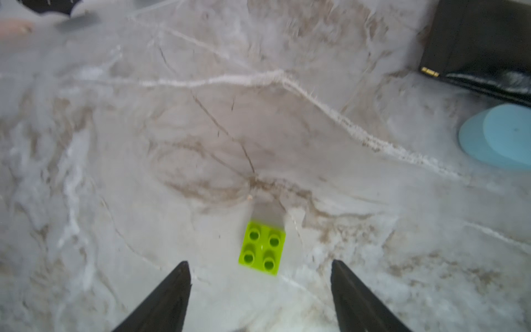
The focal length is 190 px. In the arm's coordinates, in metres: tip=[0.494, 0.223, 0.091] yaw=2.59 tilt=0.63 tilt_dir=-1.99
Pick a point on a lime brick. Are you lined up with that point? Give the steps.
Lime brick: at (262, 248)
Spot straight below the gripper: (269, 246)
Error right in the image ≈ -0.006 m
Error up in the image ≈ -0.002 m
Image right, in the arm's axes = (cos(yaw), sin(yaw)) = (cos(2.59), sin(2.59)) = (-0.852, 0.524)
Image up, in the arm's axes = (-sin(yaw), cos(yaw)) = (-0.524, -0.852)
Move = error right × image right + error up × image up = -0.006 × (-0.852, 0.524) + (-0.002) × (-0.524, -0.852) = (0.006, -0.001) m
Target = tip + move = (0.494, 0.223) + (0.006, -0.001) = (0.500, 0.222) m
Length of the move = √(0.006² + (-0.001)²) = 0.006 m
Lined up (within 0.02 m)? 0.006 < 0.02, so yes
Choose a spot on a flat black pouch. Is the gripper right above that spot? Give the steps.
Flat black pouch: at (483, 43)
Spot straight below the gripper: (269, 246)
Error right in the image ≈ 0.176 m
Error up in the image ≈ 0.152 m
Image right, in the arm's axes = (cos(yaw), sin(yaw)) = (cos(2.59), sin(2.59)) = (-0.852, 0.524)
Image up, in the arm's axes = (-sin(yaw), cos(yaw)) = (-0.524, -0.852)
Move = error right × image right + error up × image up = 0.176 × (-0.852, 0.524) + 0.152 × (-0.524, -0.852) = (-0.230, -0.037) m
Target = tip + move = (0.494, 0.223) + (-0.230, -0.037) = (0.264, 0.186) m
Length of the move = √((-0.230)² + (-0.037)²) = 0.233 m
Lined up (within 0.02 m)? 0.233 ≥ 0.02, so no
